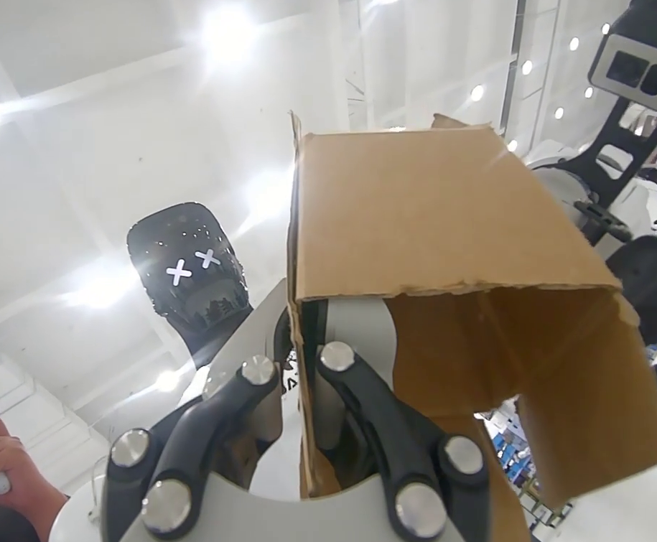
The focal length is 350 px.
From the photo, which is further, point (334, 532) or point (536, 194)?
point (536, 194)

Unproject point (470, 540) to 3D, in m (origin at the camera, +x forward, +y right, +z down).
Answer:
(0.060, 0.025, 0.046)

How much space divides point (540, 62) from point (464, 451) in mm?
6866

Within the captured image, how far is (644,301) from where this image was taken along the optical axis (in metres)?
0.152

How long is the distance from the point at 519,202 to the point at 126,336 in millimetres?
5330

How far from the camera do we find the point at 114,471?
6.4 cm

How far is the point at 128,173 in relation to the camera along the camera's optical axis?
3819 millimetres

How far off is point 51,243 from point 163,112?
2.088 m

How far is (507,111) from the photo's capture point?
552.1cm

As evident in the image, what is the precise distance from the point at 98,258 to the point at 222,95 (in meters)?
2.511

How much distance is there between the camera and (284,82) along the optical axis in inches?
156.60

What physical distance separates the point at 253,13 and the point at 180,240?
13.264ft

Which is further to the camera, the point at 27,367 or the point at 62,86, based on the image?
the point at 27,367

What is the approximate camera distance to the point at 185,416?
0.073m

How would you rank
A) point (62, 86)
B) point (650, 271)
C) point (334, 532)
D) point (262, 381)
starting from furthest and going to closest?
point (62, 86), point (650, 271), point (262, 381), point (334, 532)

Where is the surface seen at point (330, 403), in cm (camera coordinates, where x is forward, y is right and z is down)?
(8.5, 0.2, 3.2)

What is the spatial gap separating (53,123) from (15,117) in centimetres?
37.1

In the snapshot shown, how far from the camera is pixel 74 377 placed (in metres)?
4.545

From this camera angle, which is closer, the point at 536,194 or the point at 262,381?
the point at 262,381

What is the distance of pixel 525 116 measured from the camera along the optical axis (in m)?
5.697

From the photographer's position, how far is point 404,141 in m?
0.138

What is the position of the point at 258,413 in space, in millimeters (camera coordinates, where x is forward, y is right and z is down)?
(79, -15, 33)

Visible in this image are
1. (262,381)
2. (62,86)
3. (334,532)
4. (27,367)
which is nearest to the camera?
(334,532)
